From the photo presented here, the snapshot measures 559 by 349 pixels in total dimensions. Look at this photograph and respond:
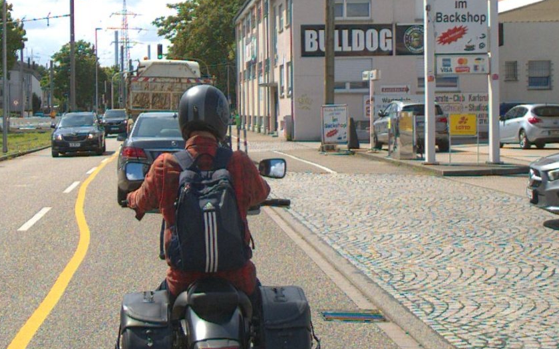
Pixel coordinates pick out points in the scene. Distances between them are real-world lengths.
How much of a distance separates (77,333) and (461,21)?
19985mm

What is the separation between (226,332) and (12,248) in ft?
25.7

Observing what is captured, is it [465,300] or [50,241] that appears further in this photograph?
[50,241]

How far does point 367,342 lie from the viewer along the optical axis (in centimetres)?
743

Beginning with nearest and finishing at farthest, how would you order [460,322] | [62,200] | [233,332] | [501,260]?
[233,332]
[460,322]
[501,260]
[62,200]

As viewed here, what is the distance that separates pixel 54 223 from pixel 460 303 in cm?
732

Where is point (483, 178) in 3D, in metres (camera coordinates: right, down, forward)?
(4.14, 0.07, 22.33)

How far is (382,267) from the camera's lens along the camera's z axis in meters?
10.6

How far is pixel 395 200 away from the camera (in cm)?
1760

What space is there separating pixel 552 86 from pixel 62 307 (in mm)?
55726

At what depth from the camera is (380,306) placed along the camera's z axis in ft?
29.4

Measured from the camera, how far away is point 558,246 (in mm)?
11547

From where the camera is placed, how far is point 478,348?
282 inches

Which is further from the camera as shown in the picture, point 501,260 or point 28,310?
point 501,260

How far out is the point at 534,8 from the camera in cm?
3365

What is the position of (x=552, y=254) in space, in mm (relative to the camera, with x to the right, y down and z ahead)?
(2687, 747, 10936)

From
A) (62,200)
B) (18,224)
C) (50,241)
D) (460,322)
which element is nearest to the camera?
(460,322)

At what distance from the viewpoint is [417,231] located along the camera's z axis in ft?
44.3

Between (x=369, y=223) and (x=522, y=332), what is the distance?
7.04 meters

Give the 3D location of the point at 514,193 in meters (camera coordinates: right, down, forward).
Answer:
(3.95, 0.28, 18.57)

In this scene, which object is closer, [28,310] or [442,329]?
[442,329]

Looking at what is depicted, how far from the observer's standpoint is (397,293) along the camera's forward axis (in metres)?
9.19

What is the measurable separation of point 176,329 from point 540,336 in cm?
378
